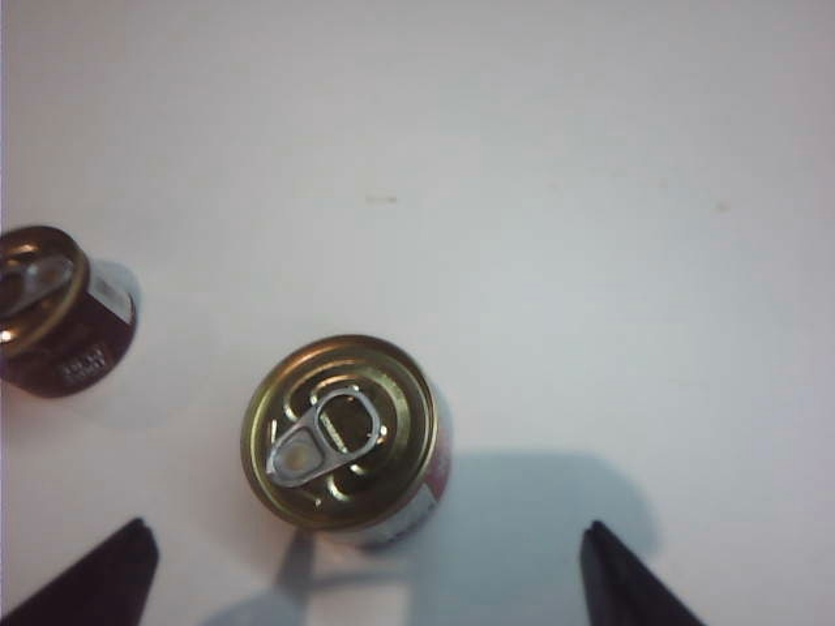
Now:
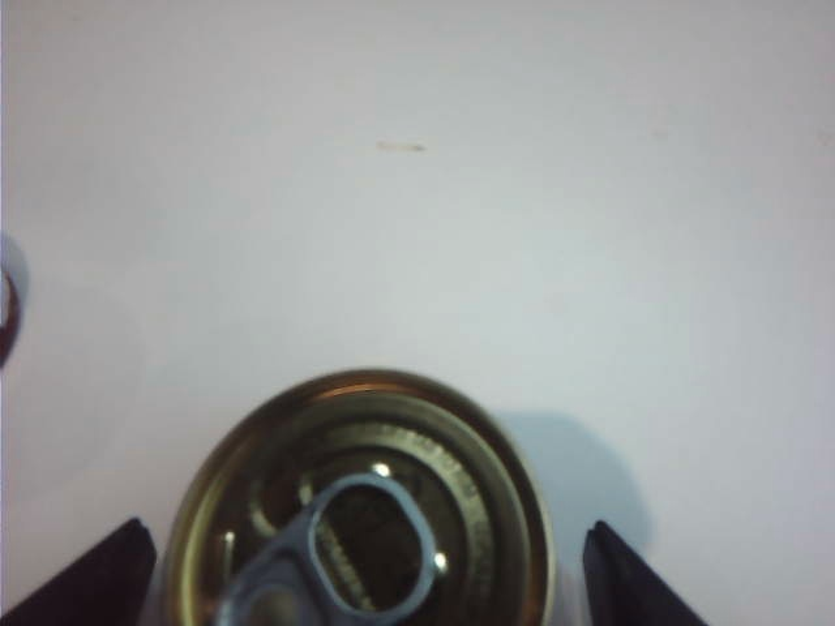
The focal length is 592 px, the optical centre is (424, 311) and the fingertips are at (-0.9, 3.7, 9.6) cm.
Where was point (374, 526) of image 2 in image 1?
[350, 415]
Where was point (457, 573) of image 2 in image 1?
[390, 435]
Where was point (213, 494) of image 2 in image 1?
[266, 398]
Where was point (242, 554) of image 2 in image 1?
[280, 430]
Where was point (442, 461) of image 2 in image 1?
[386, 381]
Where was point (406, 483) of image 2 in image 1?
[366, 393]
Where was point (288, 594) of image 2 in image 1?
[305, 447]
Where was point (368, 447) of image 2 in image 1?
[347, 376]
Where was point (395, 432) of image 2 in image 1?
[362, 368]
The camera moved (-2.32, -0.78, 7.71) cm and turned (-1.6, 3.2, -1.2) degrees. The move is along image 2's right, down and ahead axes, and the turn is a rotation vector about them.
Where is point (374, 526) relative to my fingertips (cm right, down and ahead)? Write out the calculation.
In image 1: (350, 415)
Lens distortion: small
With the camera's turn undone = (350, 415) rotated by (1.6, -3.2, 1.2) degrees = (315, 397)
Shift in y = 397 - 526 = -129 px
Pixels from centre = 397 - 311 = 86 px
Depth = (focal length * move down - pixels from centre * move ahead) / shift = (592 * (-0.78) - 86 * 7.71) / (-129) = (-461.76 - 663.06) / (-129) = -1124.82 / (-129) = 8.7 cm
Right of the camera = (x - centre x) * depth / focal length = (374 - 424) * 8.7 / 592 = -0.7 cm
Down from the camera = (y - centre y) * depth / focal length = (526 - 311) * 8.7 / 592 = 3.2 cm
Offset = (right, down, depth) - fingertips = (-0.7, 3.2, 8.7) - (-0.9, 3.7, 9.6) = (0.2, -0.5, -0.9) cm
If I closed now, would that point be between the fingertips? yes
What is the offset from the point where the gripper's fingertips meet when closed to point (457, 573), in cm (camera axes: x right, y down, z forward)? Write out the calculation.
In image 1: (390, 435)
Lens distortion: small
With the camera's turn undone = (390, 435) rotated by (1.6, -3.2, 1.2) degrees = (355, 417)
Shift in y = 417 - 573 = -156 px
Pixels from centre = 417 - 311 = 106 px
Depth = (focal length * move down - pixels from centre * move ahead) / shift = (592 * (-0.78) - 106 * 7.71) / (-156) = (-461.76 - 817.26) / (-156) = -1279.02 / (-156) = 8.2 cm
Right of the camera = (x - centre x) * depth / focal length = (457 - 424) * 8.2 / 592 = 0.5 cm
Down from the camera = (y - centre y) * depth / focal length = (573 - 311) * 8.2 / 592 = 3.6 cm
Offset = (right, down, depth) - fingertips = (0.5, 3.6, 8.2) - (-0.9, 3.7, 9.6) = (1.4, -0.1, -1.4) cm
If I closed now, would that point be between the fingertips? yes
